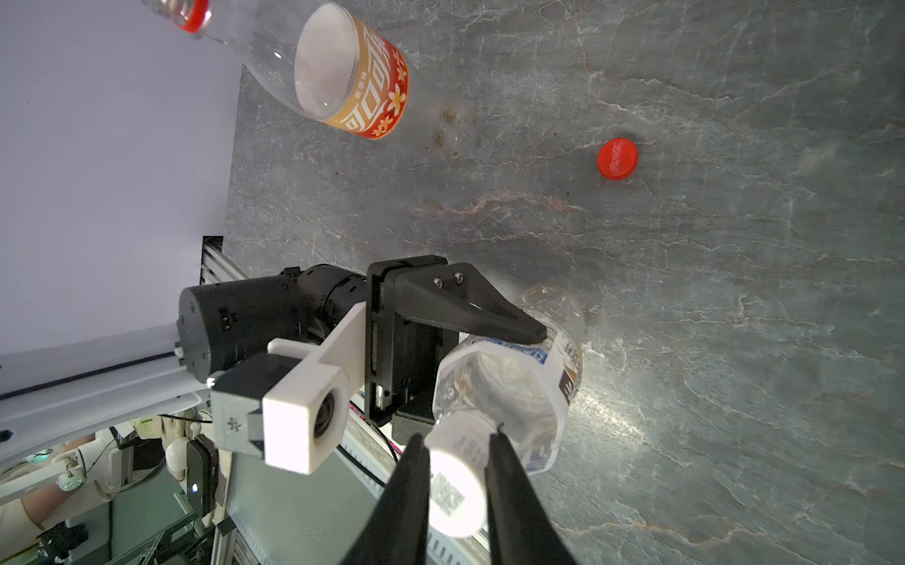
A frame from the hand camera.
[request] Looking at the red cap at column 617, row 157, would the shorter bottle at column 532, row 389 have to come closer to the camera or go farther from it to end up there?
[reply] Farther.
[request] To end up at the red cap at column 617, row 157, does the white cap at column 457, row 442 have to move farther from the camera or closer to it?
[reply] Farther.
[request] In the robot's view, is the red cap at column 617, row 157 wider than 6 cm?
[reply] Nope.
